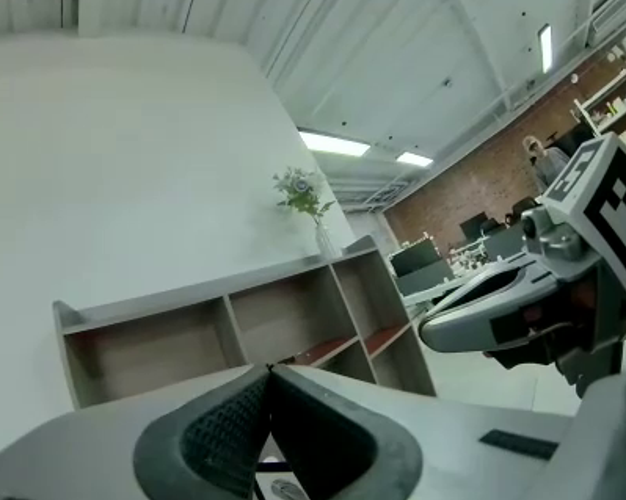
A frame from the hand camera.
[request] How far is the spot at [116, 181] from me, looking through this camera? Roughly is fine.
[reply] Approximately 0.57 m.
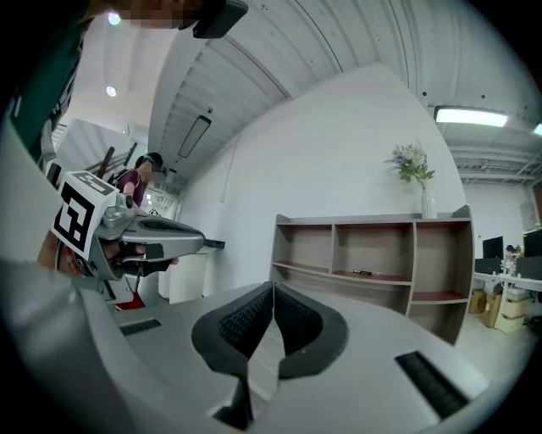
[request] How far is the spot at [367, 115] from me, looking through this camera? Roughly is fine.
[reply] Approximately 0.66 m.
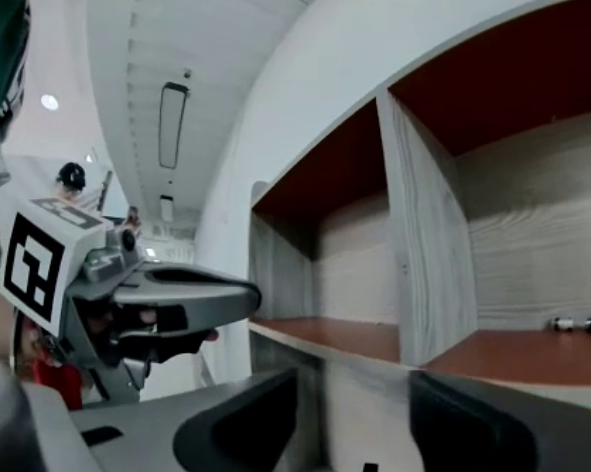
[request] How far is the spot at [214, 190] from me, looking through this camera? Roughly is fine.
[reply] Approximately 2.71 m.
